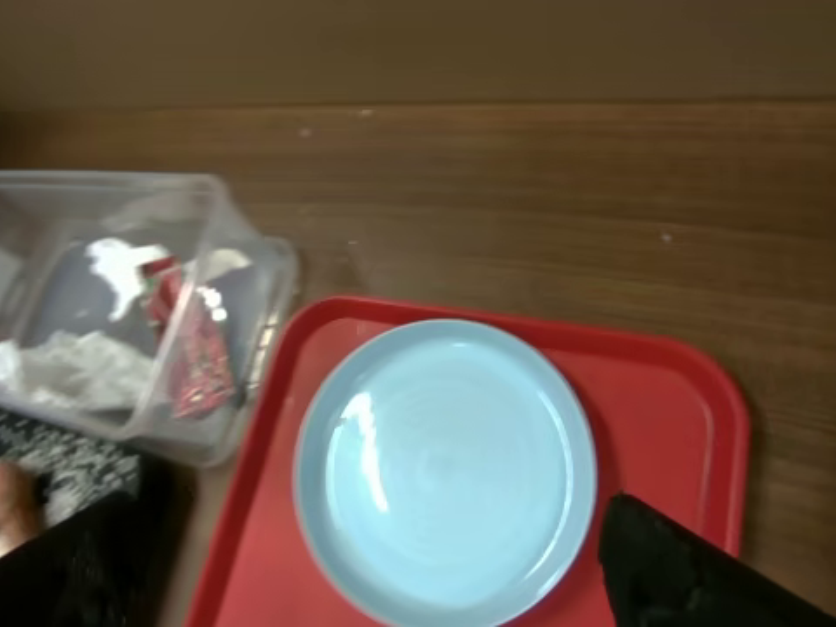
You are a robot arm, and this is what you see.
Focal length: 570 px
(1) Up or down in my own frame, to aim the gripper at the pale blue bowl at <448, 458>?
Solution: It's down in the gripper's frame.
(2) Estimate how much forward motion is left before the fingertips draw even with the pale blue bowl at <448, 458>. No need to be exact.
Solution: Looks like 21 centimeters.
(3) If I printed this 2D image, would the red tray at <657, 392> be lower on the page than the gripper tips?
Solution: No.
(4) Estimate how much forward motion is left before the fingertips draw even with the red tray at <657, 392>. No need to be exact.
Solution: Looks like 21 centimeters.
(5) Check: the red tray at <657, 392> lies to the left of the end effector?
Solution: No.
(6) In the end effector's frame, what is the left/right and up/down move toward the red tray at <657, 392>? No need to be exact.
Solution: It's 17 centimeters right and 11 centimeters down in the gripper's frame.
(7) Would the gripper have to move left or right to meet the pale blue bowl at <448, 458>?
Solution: My answer: right.
